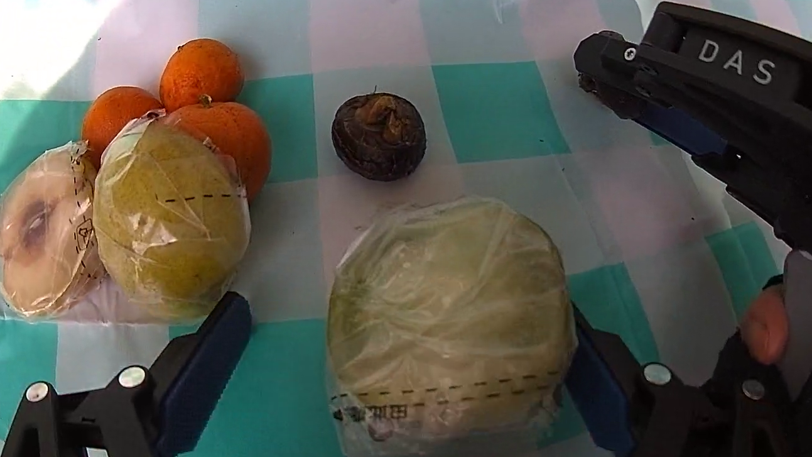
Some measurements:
Explaining to a person looking back at the camera: is the dark brown fruit at (x=379, y=134) on their right or left relative to the green fruit at (x=170, y=216)? left
If the dark brown fruit at (x=379, y=134) were knocked directly away from the green fruit at (x=170, y=216), would it slide toward the left or right edge of the picture? right
For a time-of-flight sensor at the lens, would the dark brown fruit at (x=379, y=134) or the green fruit at (x=170, y=216) return its echo earlier? Answer the green fruit at (x=170, y=216) or the dark brown fruit at (x=379, y=134). the green fruit
Is `depth(the dark brown fruit at (x=379, y=134)) - depth(the green fruit at (x=170, y=216))` negative or positive? positive
